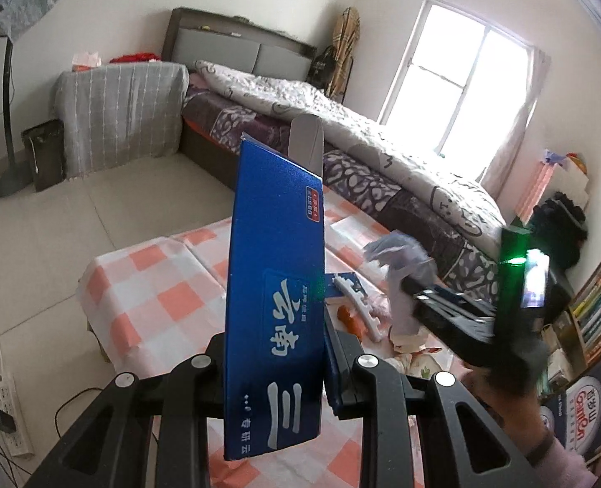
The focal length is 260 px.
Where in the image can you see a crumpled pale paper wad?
(401, 262)

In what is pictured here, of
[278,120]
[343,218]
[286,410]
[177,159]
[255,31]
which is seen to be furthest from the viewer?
[255,31]

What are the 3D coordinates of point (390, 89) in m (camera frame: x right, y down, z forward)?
(0.992, -1.670, 2.299)

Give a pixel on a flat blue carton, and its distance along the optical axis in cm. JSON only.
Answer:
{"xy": [275, 283], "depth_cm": 8.3}

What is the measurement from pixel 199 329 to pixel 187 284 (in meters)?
0.084

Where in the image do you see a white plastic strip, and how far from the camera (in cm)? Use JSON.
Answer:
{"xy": [357, 304], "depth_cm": 43.0}

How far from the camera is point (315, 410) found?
0.082 metres

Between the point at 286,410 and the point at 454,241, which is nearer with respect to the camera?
the point at 286,410

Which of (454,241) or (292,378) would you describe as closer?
(292,378)

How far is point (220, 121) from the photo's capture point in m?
1.013

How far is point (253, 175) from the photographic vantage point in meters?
0.086

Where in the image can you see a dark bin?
(46, 153)

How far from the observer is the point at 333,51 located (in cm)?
207.6

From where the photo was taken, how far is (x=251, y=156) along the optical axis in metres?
0.087

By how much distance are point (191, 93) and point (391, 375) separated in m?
1.466

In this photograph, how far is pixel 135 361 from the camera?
0.258 m

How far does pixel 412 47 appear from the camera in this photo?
197.0cm

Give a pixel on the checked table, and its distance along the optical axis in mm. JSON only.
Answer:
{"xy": [156, 283], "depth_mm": 355}

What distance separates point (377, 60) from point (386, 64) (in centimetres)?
10.5

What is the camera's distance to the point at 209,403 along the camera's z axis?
62 mm

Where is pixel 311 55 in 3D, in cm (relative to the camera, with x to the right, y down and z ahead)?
(14.5, -189.9, 208.3)

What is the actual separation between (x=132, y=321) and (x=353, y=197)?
66.7 centimetres
